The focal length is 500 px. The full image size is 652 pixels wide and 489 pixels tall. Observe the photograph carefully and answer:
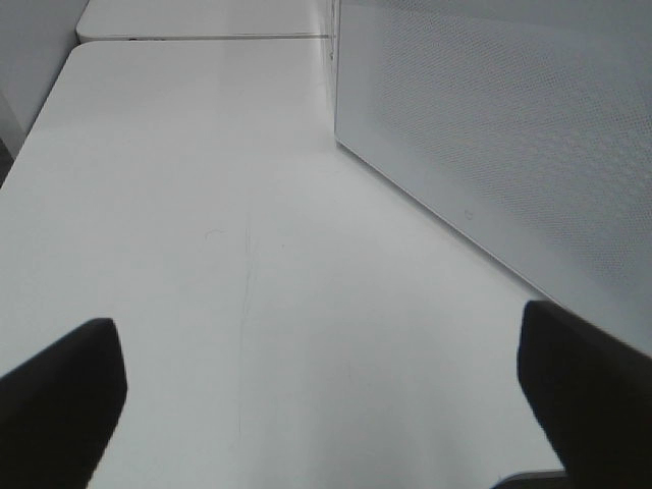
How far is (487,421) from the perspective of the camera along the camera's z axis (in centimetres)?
35.5

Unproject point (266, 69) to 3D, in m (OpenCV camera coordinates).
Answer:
(-0.073, -0.194, 0.642)

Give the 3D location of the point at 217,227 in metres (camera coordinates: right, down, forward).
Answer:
(-0.100, 0.005, 0.473)

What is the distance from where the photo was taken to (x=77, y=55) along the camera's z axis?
0.665 metres

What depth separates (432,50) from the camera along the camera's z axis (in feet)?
1.228

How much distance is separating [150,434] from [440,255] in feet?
0.892

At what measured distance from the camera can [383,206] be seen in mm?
488

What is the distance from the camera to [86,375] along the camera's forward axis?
103 millimetres

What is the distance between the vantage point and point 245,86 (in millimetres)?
620

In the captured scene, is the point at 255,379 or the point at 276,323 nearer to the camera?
the point at 255,379

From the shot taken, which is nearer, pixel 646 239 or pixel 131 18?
pixel 646 239

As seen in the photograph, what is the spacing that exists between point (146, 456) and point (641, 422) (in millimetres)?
336

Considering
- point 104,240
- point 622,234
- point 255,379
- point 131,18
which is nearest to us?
point 622,234

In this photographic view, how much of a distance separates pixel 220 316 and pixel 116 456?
12.0cm

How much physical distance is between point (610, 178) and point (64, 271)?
42.8 centimetres

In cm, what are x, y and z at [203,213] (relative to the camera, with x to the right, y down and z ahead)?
(-11.6, -0.9, 48.4)

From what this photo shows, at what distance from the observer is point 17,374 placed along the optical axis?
91mm

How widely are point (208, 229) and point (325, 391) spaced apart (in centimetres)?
19.0

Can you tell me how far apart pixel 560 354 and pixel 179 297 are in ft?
1.191

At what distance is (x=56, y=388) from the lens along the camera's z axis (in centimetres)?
9.3

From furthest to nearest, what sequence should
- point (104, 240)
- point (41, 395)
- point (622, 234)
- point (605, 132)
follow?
1. point (104, 240)
2. point (622, 234)
3. point (605, 132)
4. point (41, 395)

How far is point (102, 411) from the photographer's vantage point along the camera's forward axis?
11.0cm

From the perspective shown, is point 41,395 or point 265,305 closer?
point 41,395
